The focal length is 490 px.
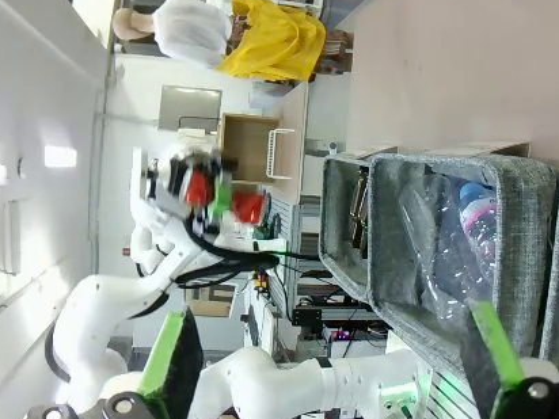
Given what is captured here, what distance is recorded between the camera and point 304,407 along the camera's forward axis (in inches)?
38.90

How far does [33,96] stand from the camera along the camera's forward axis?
3522 millimetres

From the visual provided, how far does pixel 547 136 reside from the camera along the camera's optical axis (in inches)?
17.42

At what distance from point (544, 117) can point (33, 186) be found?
12.855 feet

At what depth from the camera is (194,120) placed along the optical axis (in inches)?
240.83

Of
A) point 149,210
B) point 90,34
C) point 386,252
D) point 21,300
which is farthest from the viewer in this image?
point 90,34

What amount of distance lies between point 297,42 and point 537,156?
2.065 metres

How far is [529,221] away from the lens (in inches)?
15.31

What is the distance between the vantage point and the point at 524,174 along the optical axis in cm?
39.2

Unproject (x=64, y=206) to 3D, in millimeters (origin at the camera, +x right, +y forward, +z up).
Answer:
(-2099, 4470, 11)

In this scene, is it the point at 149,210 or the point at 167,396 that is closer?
the point at 167,396

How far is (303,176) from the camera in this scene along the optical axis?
2.343 m

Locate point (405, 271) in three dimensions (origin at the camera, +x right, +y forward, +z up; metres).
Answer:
(0.180, 0.687, -0.091)

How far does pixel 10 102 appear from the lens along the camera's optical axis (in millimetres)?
3066

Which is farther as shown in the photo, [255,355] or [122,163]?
[122,163]

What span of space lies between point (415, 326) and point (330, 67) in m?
2.154

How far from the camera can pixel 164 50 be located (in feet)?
7.987

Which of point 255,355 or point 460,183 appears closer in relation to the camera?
point 460,183

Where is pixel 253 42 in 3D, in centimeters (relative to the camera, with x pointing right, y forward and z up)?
(-14.0, 233.9, 82.7)

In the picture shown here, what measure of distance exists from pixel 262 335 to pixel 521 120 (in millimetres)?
2244

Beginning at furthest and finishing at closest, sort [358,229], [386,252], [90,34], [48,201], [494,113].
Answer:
[90,34], [48,201], [358,229], [386,252], [494,113]

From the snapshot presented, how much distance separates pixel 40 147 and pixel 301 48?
2.540 meters

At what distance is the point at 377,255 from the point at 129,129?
5.850 m
